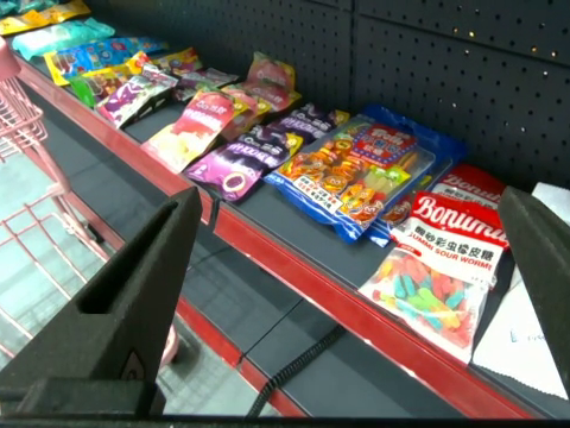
### Note to self: check how much farther the spot at (x=102, y=180) is from the camera than the spot at (x=144, y=19). (in m) Reply in plain English.
0.228 meters more distance.

### What's the z-distance of the spot at (x=187, y=351) from the camera (m)? Reply in plain English.
0.915 meters, roughly.

### closer one? the spot at (x=552, y=136) / the spot at (x=350, y=85)
Reply in plain English.
The spot at (x=552, y=136), by the look of it.

### Taking depth into account, what's the distance between the spot at (x=477, y=353) and the spot at (x=102, y=180) (m)? Reply in plain English.
~1.147 meters

### Work out how far the spot at (x=316, y=214) is from the spot at (x=552, y=136). (in m) Reply in plain English.
Just about 0.303 meters.

### Is the separation between the spot at (x=316, y=214) and the camera under 0.2 meters?
Nope

### How distant is the spot at (x=350, y=85) from the spot at (x=187, y=351) (m)? Reply in plain English.
Around 0.677 meters, point to point.

